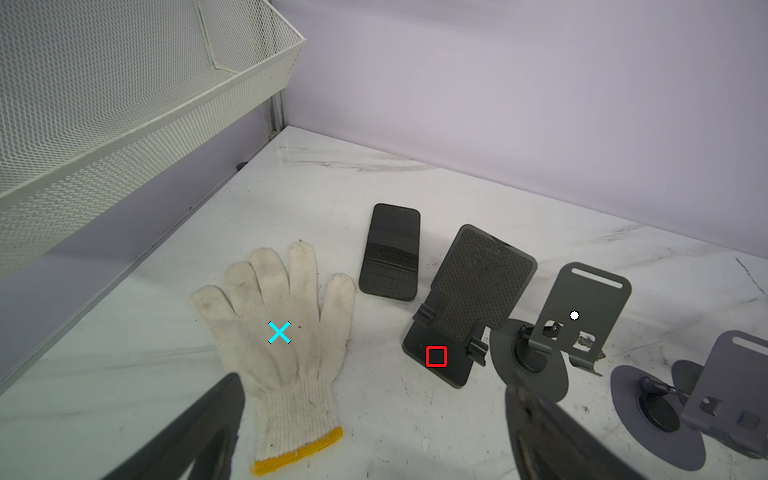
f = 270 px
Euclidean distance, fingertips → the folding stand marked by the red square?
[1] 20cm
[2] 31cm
[1] 20cm
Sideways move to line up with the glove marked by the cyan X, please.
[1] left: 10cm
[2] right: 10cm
[1] left: 10cm
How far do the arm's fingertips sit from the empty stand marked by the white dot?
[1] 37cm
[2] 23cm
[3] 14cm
[2] 23cm
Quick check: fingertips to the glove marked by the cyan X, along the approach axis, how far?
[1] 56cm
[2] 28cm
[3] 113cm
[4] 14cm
[4] 14cm
